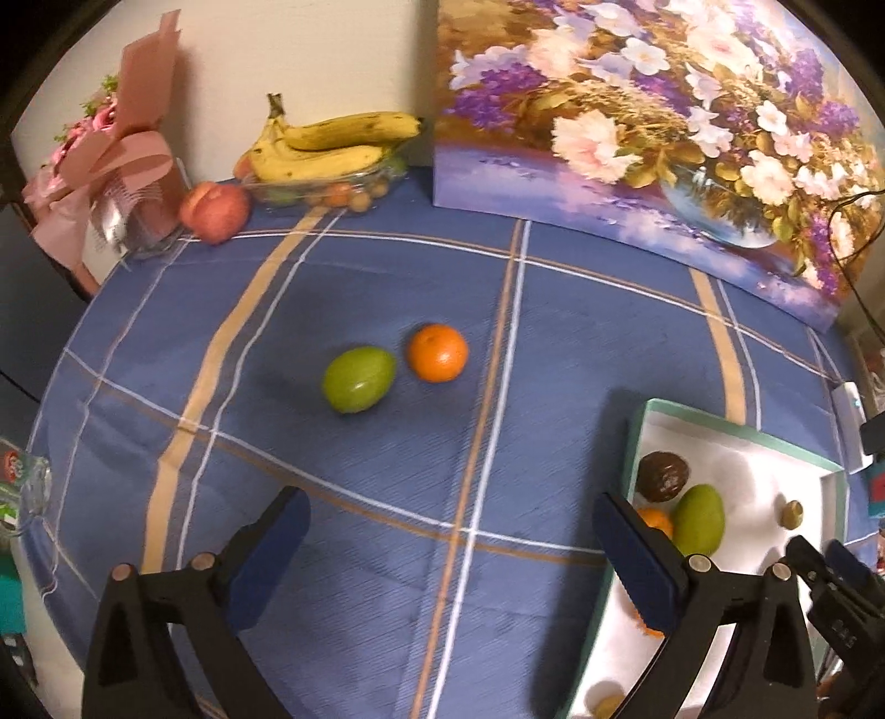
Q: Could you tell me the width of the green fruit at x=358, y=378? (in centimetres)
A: 5.1 centimetres
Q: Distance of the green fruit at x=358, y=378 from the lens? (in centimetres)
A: 20.3 centimetres
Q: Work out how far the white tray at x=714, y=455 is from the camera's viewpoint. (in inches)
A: 7.8 inches
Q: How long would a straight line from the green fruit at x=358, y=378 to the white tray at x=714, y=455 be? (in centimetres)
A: 26.6 centimetres
